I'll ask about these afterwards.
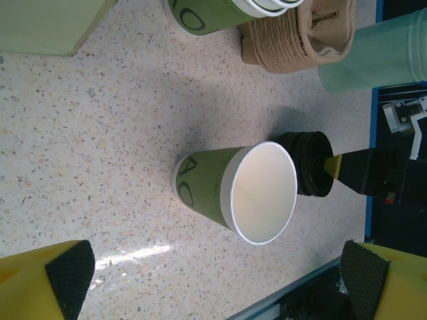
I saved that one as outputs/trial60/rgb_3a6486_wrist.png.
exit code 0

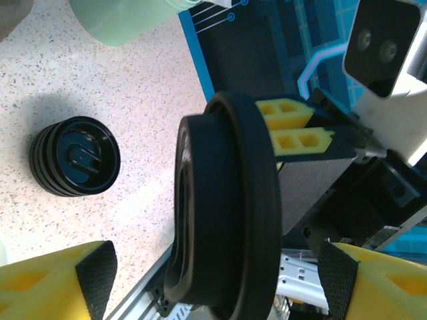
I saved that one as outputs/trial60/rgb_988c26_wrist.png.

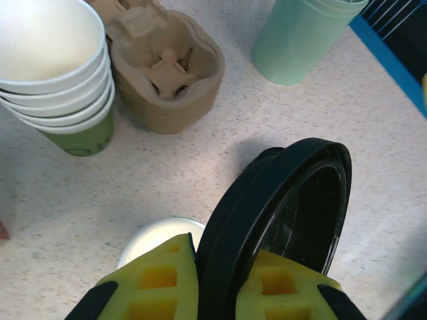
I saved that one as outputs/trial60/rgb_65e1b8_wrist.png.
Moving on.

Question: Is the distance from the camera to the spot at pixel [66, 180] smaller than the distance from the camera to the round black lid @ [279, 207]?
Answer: No

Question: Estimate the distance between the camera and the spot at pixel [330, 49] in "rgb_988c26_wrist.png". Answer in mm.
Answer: 522 mm

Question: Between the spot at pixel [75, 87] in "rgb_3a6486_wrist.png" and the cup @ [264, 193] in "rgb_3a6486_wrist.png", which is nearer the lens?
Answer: The spot at pixel [75, 87] in "rgb_3a6486_wrist.png"

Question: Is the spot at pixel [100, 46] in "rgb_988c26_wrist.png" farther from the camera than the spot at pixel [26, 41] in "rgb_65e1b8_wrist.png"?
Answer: Yes

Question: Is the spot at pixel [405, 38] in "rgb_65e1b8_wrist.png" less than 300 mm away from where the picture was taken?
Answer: No

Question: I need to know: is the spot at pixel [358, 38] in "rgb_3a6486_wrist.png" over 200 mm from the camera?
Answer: Yes

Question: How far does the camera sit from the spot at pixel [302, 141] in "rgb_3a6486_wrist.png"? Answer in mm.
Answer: 338 mm

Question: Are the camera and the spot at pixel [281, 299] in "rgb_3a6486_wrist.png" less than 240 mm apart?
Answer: No

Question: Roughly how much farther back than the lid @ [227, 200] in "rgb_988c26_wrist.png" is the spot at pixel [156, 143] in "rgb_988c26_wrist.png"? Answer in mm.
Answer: 397 mm

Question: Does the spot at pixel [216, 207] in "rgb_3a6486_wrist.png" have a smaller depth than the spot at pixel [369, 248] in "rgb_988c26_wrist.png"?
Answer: No

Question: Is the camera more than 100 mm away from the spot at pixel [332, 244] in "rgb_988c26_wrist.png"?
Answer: No

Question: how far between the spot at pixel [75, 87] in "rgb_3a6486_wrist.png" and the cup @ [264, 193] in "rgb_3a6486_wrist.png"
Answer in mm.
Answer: 200 mm

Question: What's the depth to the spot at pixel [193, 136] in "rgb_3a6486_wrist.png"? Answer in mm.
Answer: 303 mm

